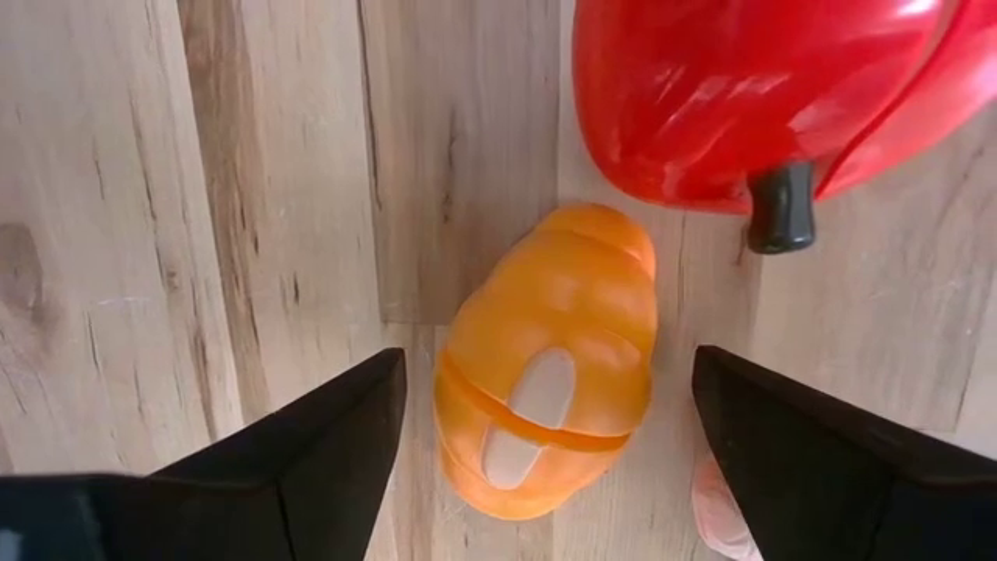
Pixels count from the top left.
Which way should the end effector shift to line up with the glossy red toy pepper at (748, 94), left or right?
A: right
B: left
Answer: A
In the wrist camera, up or down from the end effector centerline, how far is the glossy red toy pepper at (748, 94)?
A: up 6 cm
B: down 6 cm
Answer: A
What depth does the camera see the orange toy vegetable at (546, 362) at?
A: 6 cm
B: 13 cm
C: 4 cm
D: 9 cm
Answer: D
Q: Based on the wrist camera image, which vertical direction must the end effector shift to point directly at the orange toy vegetable at (546, 362)?
A: up
B: down
Answer: A
